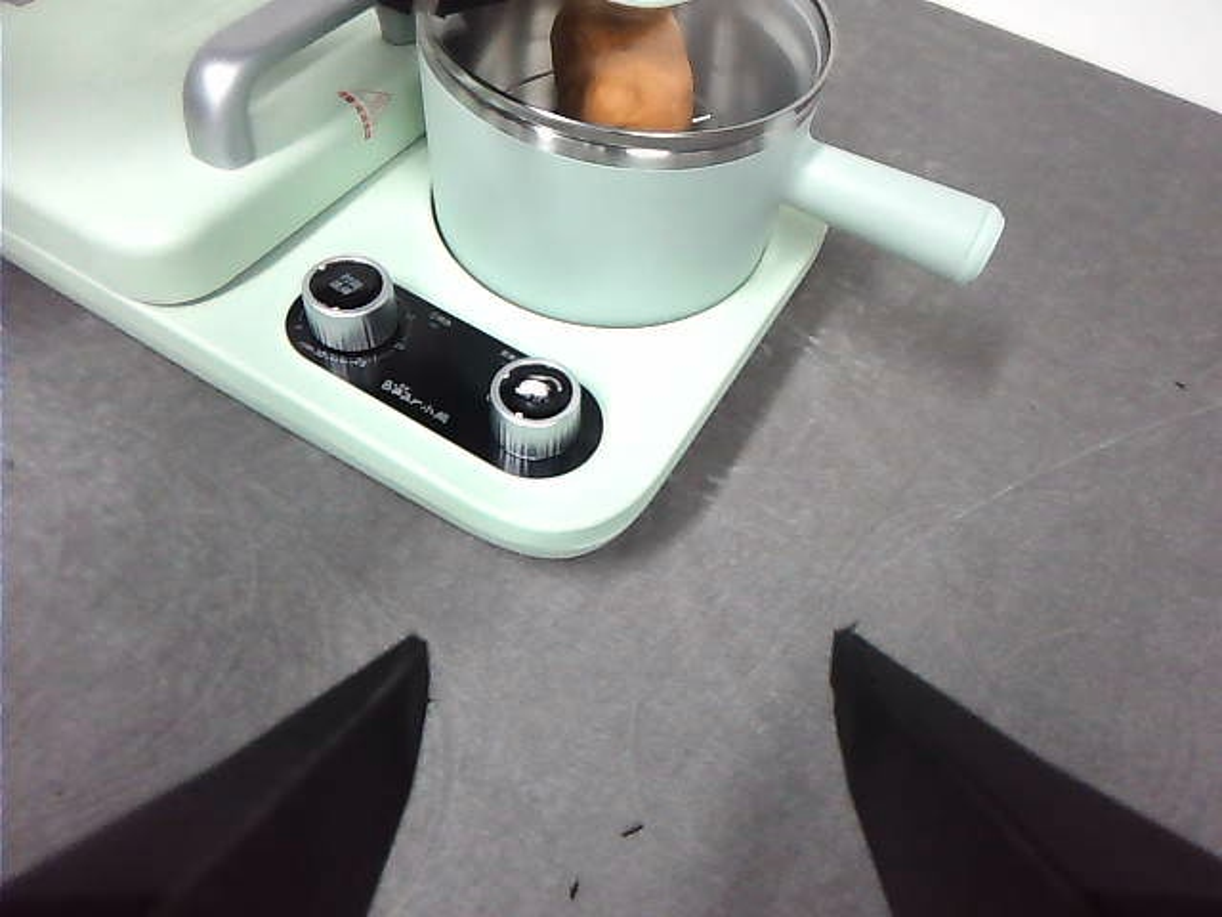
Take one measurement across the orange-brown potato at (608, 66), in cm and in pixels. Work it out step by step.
Actual size ≈ 5.7 cm
Endpoints: (552, 66), (692, 66)
Size in the image = 692 - 552 = 140 px
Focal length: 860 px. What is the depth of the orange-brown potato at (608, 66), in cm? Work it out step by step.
Distance from the camera = focal length * actual size / size in the image = 860 * 5.7 / 140 = 35.0 cm
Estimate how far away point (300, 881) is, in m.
0.09
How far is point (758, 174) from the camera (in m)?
0.32
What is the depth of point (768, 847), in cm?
30.3
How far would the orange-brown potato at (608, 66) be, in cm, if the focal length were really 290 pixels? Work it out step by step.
Distance from the camera = focal length * actual size / size in the image = 290 * 5.7 / 140 = 11.8 cm
